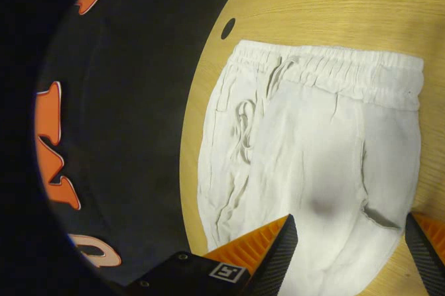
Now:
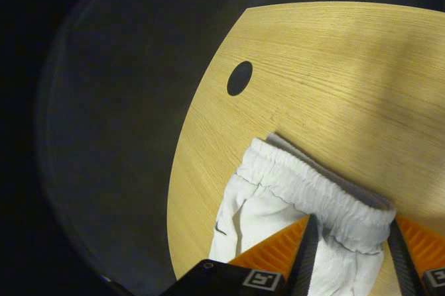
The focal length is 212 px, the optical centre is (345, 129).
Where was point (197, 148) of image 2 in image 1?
[202, 83]
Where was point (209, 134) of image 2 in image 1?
[210, 68]
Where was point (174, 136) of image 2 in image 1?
[187, 85]
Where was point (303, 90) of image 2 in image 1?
[259, 17]
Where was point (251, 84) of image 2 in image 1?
[234, 28]
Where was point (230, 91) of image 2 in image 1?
[223, 38]
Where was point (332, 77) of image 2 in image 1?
[272, 5]
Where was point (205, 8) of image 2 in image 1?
out of view
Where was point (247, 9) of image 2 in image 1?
out of view
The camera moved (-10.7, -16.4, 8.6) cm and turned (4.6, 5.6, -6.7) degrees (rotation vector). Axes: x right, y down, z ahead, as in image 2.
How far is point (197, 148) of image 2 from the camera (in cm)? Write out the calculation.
Same point in image 1: (202, 83)
Lens distortion: too large to triangulate
Depth by eye ~ 28.2 cm
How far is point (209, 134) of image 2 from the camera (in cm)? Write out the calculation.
Same point in image 1: (210, 68)
Lens distortion: too large to triangulate
Depth by eye ~ 26.9 cm
